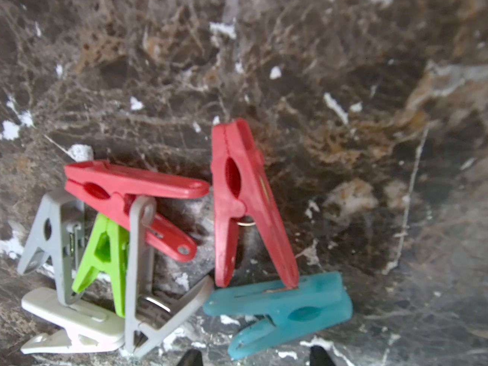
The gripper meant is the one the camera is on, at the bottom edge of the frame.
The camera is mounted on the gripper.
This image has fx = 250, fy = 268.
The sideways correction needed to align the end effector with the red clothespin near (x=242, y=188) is 5mm to the left.
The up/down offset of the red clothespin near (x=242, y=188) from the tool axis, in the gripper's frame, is 60mm up.
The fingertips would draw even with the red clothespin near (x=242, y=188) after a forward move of 12mm.
